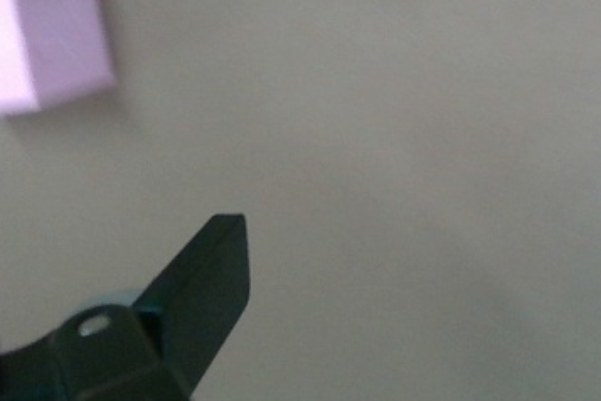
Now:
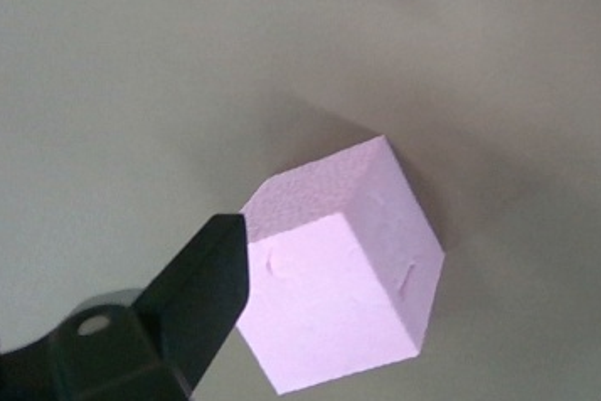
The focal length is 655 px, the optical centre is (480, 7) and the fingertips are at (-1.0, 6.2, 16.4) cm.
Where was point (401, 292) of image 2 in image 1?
[44, 60]
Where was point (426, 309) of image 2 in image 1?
[65, 88]
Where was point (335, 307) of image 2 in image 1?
out of view
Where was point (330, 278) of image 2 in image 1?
out of view
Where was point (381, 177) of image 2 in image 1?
out of view
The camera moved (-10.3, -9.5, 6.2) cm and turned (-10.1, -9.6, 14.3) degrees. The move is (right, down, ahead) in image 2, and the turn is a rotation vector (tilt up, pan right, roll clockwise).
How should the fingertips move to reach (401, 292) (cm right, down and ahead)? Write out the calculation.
In image 1: (44, 60)
Lens distortion: small
Without the rotation = (44, 60) rotated by (10.1, 9.6, -14.3) degrees = (200, 29)
Parallax in y = 29 - 292 = -263 px
Pixels from centre = 29 - 7 = 22 px
Depth = (focal length * move down - pixels from centre * move ahead) / parallax = (655 * (-9.5) - 22 * 6.2) / (-263) = (-6222.5 - 136.4) / (-263) = -6358.9 / (-263) = 24.2 cm
Right of the camera = (x - centre x) * depth / focal length = (401 - 480) * 24.2 / 655 = -2.9 cm
Down from the camera = (y - centre y) * depth / focal length = (292 - 7) * 24.2 / 655 = 10.5 cm
From the fingertips = (right, down, depth) - fingertips = (-2.9, 10.5, 24.2) - (-1.0, 6.2, 16.4) = (-1.9, 4.3, 7.8) cm
If I closed now, would that point be between the fingertips? no
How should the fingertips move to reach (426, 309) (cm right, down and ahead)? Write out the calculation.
In image 1: (65, 88)
Lens distortion: small
Without the rotation = (65, 88) rotated by (10.1, 9.6, -14.3) degrees = (225, 49)
Parallax in y = 49 - 309 = -260 px
Pixels from centre = 49 - 7 = 42 px
Depth = (focal length * move down - pixels from centre * move ahead) / parallax = (655 * (-9.5) - 42 * 6.2) / (-260) = (-6222.5 - 260.4) / (-260) = -6482.9 / (-260) = 24.9 cm
Right of the camera = (x - centre x) * depth / focal length = (426 - 480) * 24.9 / 655 = -2.1 cm
Down from the camera = (y - centre y) * depth / focal length = (309 - 7) * 24.9 / 655 = 11.5 cm
From the fingertips = (right, down, depth) - fingertips = (-2.1, 11.5, 24.9) - (-1.0, 6.2, 16.4) = (-1.1, 5.3, 8.5) cm
If I closed now, would that point be between the fingertips? no
